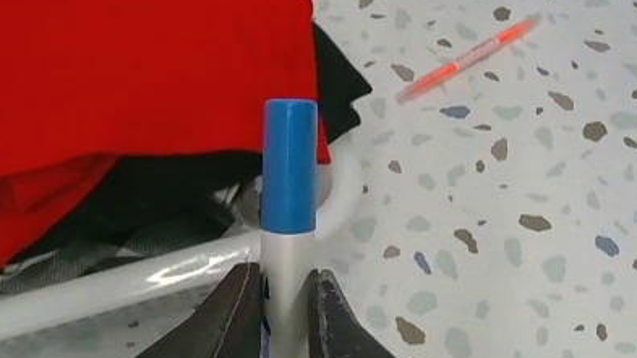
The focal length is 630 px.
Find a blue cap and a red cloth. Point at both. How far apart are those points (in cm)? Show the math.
Blue cap: at (289, 140), depth ≈ 14.0 cm
Red cloth: at (8, 28), depth ≈ 27.1 cm
Gap across the image ≈ 14.0 cm
Depth gap = 27.1 − 14.0 = 13.1 cm
Distance = √(gap across the image² + depth gap²) = √(14.0² + 13.1²) = 19.2 cm
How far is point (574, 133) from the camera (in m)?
0.45
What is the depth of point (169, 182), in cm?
25.1
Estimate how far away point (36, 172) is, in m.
0.23
